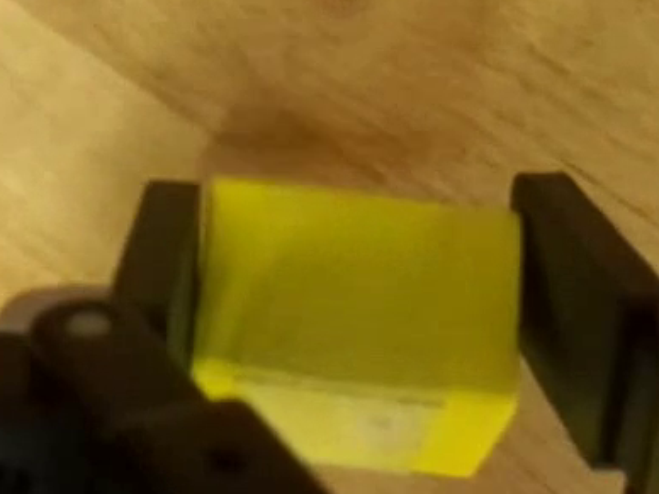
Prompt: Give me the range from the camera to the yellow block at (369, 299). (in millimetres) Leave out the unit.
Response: 162

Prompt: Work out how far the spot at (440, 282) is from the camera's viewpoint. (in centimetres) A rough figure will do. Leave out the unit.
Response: 16

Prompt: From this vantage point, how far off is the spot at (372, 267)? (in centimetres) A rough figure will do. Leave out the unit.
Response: 16

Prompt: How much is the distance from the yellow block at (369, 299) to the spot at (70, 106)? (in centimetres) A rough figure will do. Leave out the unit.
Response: 8

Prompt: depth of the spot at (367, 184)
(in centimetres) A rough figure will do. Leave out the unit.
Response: 22

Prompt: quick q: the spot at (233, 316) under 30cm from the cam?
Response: yep

